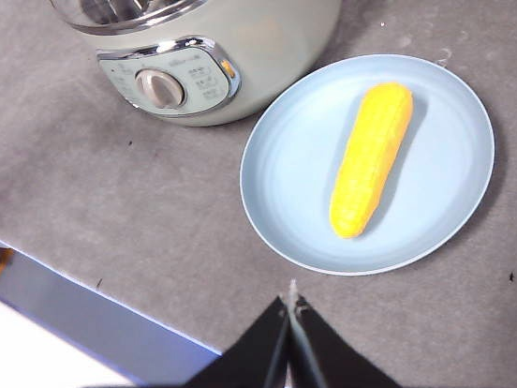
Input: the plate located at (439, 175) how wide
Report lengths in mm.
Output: 199 mm
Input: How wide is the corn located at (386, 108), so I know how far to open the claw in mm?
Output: 37 mm
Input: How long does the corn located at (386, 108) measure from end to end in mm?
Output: 131 mm
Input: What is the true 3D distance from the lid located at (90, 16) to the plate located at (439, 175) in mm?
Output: 326 mm
